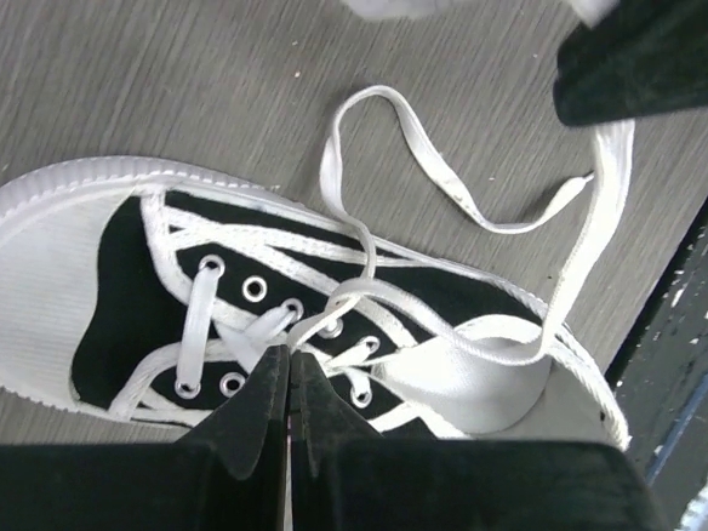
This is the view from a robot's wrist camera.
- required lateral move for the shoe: Left.
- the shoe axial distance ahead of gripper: 1.4 inches.
